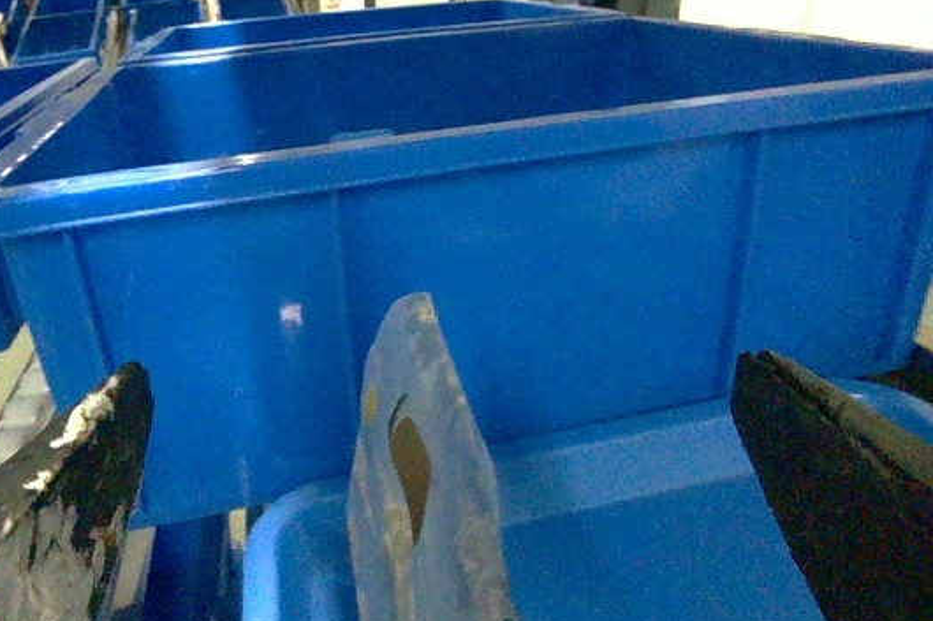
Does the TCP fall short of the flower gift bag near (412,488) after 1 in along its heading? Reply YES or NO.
YES

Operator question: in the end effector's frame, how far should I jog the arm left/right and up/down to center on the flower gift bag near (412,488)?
left: 0.1 in, down: 3.3 in

